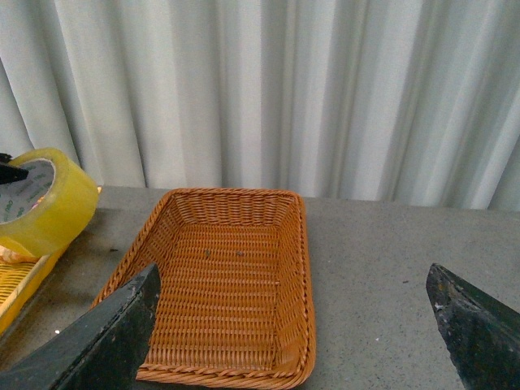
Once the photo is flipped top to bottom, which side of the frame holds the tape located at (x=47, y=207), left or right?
left
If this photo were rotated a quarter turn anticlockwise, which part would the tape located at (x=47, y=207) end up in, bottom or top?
bottom
